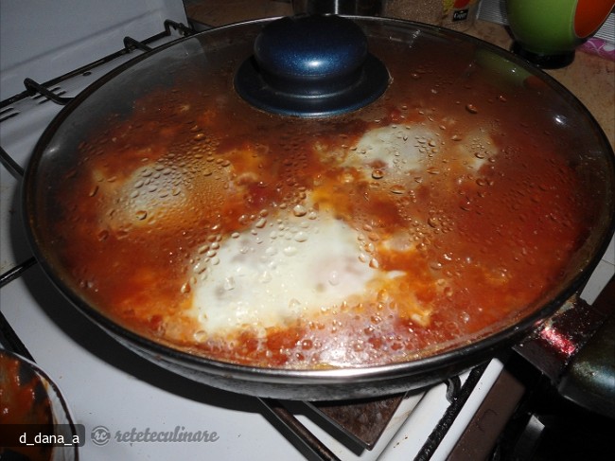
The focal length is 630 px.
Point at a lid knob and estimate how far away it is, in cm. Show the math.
Pixel: (310, 68)
Edges: (238, 70), (384, 66)
Size in pixels = √((384 - 238)² + (70 - 66)²) = 146 px
Actual size ≈ 7.7 cm
Distance from the camera = focal length · actual size / size in pixels = 630 · 7.7 / 146 = 33.2 cm
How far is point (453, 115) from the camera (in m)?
0.336
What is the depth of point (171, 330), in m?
0.274
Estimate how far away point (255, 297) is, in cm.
28.0
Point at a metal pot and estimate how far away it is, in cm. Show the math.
Pixel: (322, 125)
Edges: (28, 205), (610, 196)
Size in pixels = √((610 - 28)² + (205 - 196)²) = 582 px
Actual size ≈ 28.7 cm
Distance from the camera = focal length · actual size / size in pixels = 630 · 28.7 / 582 = 31.1 cm
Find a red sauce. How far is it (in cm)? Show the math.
Pixel: (283, 165)
Edges: (52, 221), (589, 210)
Size in pixels = √((589 - 52)² + (221 - 210)²) = 537 px
Actual size ≈ 25.7 cm
Distance from the camera = focal length · actual size / size in pixels = 630 · 25.7 / 537 = 30.2 cm
